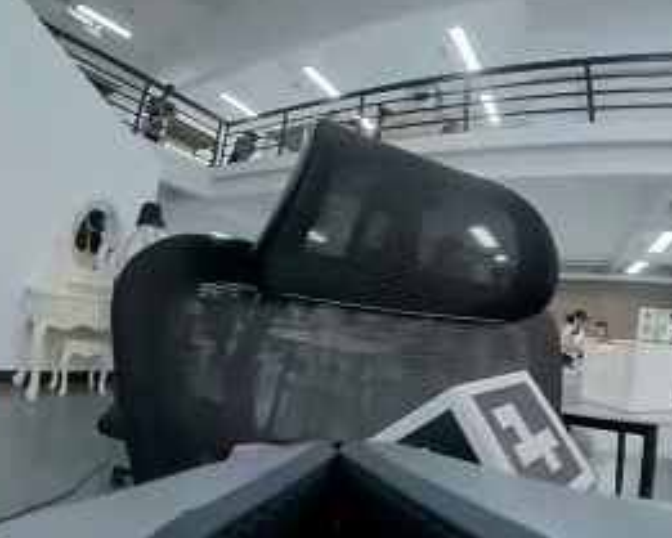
Question: Please report the distance between the lens and the point at (75, 431). Answer in m. No need to be exact. Digits only.
Answer: 1.8

Question: What's the 3D distance the point at (1, 42) to the point at (176, 3) in m? No need to be exact. Digits only.
Answer: 4.8

Question: Which of these two is further from the camera: the point at (1, 42), the point at (176, 3)?
Answer: point at (176, 3)

Question: Under 0.6m from the camera, the point at (21, 454)? Return a boolean.
Answer: false

Question: Looking at this photo, what's the depth of the point at (320, 11) in m? No need to be exact. Digits only.
Answer: 5.0

Question: Please give distance of the point at (320, 11) from the point at (21, 454). Answer in m. No need to be exact. Digits only.
Answer: 5.9

